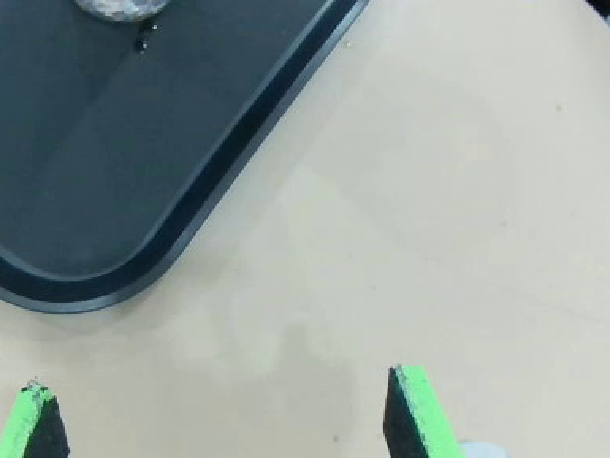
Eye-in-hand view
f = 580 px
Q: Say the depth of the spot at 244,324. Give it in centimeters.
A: 24.6 cm
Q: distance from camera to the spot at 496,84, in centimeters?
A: 31.0 cm
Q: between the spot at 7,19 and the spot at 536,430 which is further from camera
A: The spot at 536,430
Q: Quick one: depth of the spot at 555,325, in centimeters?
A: 29.4 cm
